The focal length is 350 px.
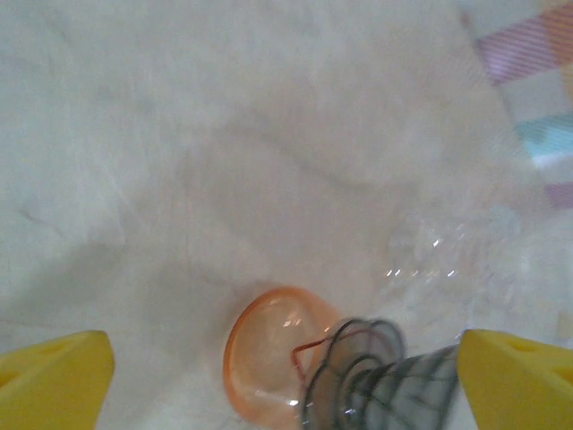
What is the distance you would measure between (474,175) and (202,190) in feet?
1.38

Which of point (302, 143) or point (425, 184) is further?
point (425, 184)

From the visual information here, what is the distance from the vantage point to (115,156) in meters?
0.21

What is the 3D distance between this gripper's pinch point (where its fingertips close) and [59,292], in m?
0.16

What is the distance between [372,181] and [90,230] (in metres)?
0.26

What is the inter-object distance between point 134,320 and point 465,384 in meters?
0.19

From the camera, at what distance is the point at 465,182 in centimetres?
48.1

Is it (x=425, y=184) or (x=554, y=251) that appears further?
(x=554, y=251)

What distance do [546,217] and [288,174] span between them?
26.07 inches

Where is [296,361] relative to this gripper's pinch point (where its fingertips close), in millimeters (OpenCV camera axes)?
(12, 87, 202)

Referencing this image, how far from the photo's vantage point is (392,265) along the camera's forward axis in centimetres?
37.8

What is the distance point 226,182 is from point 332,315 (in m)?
0.16

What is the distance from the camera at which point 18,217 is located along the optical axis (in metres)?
0.18

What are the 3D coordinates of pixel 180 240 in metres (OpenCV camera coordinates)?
(-0.067, 0.016, 0.235)

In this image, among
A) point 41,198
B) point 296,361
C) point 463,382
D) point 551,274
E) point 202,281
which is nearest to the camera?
point 463,382

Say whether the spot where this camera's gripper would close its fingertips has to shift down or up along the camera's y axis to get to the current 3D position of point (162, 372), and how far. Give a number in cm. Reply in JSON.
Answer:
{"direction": "down", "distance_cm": 6.6}

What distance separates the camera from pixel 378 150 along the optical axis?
0.36 metres

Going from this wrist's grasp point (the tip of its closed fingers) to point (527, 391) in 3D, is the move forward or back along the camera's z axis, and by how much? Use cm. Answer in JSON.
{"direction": "back", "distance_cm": 2.5}

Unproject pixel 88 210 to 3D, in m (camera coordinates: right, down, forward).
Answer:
(-0.111, -0.004, 0.201)

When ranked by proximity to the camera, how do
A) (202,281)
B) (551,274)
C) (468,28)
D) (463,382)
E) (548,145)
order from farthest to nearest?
1. (551,274)
2. (548,145)
3. (468,28)
4. (202,281)
5. (463,382)

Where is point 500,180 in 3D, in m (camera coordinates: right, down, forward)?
(0.347, -0.057, 0.553)

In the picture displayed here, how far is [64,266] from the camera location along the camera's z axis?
193mm

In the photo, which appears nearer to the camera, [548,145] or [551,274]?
[548,145]

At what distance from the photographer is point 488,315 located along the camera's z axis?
20.66 inches

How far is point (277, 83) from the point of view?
0.935 ft

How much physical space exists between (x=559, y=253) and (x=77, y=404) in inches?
36.38

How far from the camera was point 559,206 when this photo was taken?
71.2 cm
